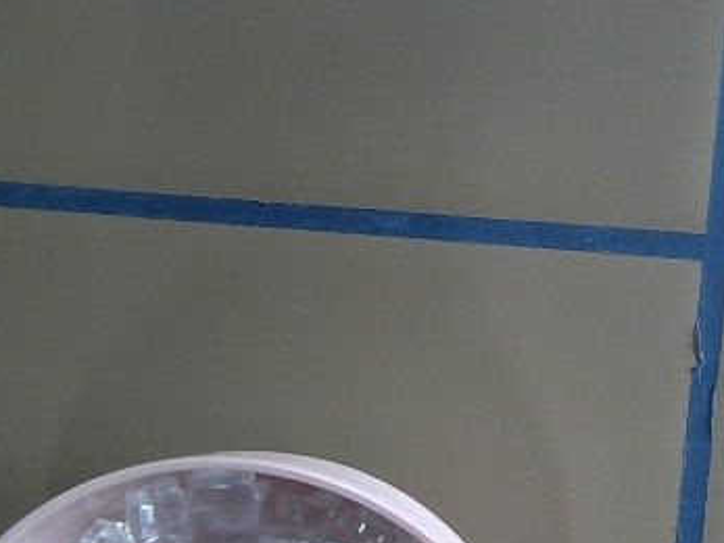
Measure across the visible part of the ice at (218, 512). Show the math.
Actual span ~ 2.4 cm
Edge pixels: (188, 512), (259, 512)
Span in the image = 259 - 188 = 71 px
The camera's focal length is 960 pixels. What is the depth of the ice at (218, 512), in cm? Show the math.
Distance from the camera = focal length * actual span / span in the image = 960 * 2.4 / 71 = 32.5 cm
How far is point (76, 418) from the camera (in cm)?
38.3
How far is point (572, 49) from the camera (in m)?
0.357
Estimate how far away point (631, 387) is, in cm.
36.5
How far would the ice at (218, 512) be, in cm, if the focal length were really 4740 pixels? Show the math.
Distance from the camera = focal length * actual span / span in the image = 4740 * 2.4 / 71 = 160.2 cm
